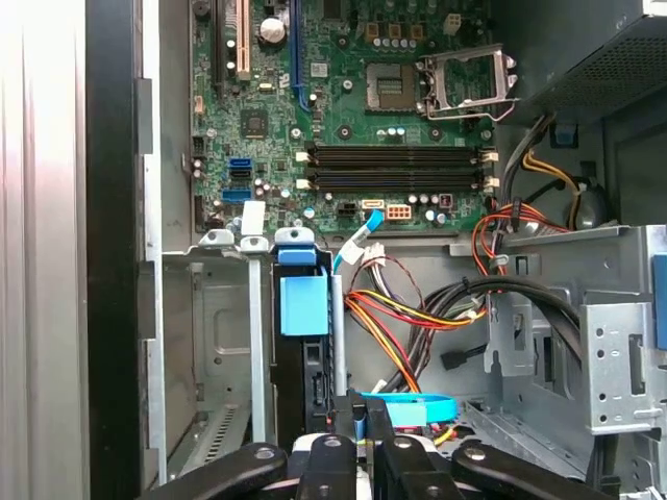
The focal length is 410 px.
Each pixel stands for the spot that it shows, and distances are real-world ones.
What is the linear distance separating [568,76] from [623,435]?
0.22m

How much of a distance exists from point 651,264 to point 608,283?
0.03 metres

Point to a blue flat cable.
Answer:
(417, 409)

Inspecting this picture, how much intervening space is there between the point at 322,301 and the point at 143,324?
2.94 inches

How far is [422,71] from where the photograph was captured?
333 mm

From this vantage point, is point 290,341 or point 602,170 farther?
point 602,170

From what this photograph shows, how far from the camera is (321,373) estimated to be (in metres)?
0.19

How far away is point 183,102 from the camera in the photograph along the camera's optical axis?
30.6 cm

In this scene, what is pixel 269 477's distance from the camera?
94mm

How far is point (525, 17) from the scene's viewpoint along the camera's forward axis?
301mm

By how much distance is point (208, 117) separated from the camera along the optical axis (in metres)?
0.32

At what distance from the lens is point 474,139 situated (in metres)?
0.34

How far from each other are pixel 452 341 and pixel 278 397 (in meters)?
0.20

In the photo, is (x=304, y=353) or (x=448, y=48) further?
(x=448, y=48)

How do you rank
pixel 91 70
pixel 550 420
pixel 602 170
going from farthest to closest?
pixel 602 170
pixel 550 420
pixel 91 70

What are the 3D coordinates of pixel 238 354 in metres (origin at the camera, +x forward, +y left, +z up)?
(0.330, 0.077, -0.080)

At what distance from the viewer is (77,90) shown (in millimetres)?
330

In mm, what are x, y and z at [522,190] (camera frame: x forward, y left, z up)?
(352, -162, 56)
